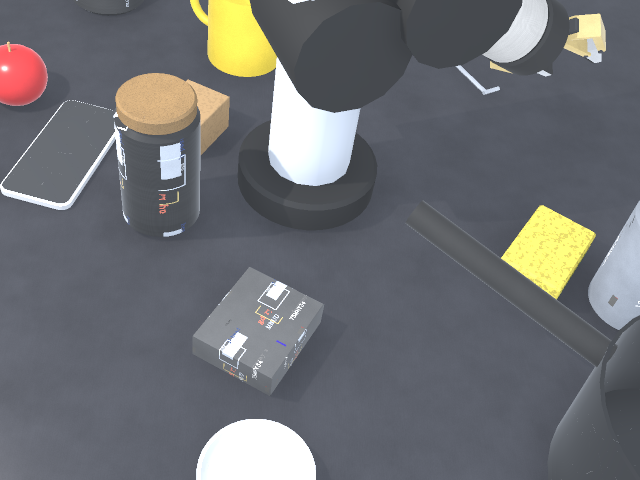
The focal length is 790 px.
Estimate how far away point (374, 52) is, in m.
0.622
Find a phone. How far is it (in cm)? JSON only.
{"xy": [62, 156], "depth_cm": 76.5}
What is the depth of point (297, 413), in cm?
61.9
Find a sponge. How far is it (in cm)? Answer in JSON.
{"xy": [549, 250], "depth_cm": 72.5}
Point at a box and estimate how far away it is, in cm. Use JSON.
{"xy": [258, 330], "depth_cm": 63.4}
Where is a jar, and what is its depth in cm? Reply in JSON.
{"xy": [158, 153], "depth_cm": 64.0}
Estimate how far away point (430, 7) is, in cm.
59.5
